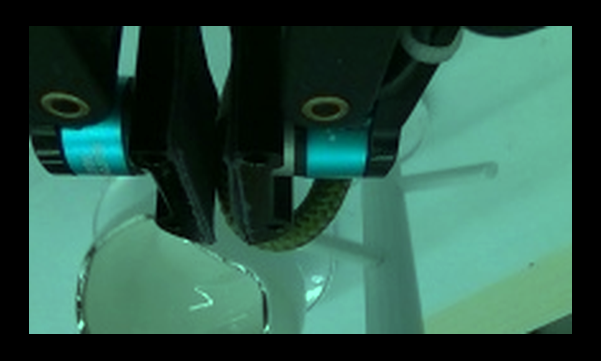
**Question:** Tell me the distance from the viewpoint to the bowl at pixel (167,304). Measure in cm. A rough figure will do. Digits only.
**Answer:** 35

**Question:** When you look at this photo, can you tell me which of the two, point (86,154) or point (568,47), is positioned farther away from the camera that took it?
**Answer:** point (568,47)

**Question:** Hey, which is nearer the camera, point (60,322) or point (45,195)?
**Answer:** point (45,195)

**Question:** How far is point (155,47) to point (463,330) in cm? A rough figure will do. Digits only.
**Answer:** 41

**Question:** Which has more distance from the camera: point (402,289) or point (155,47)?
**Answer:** point (402,289)

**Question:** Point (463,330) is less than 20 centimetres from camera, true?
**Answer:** No.

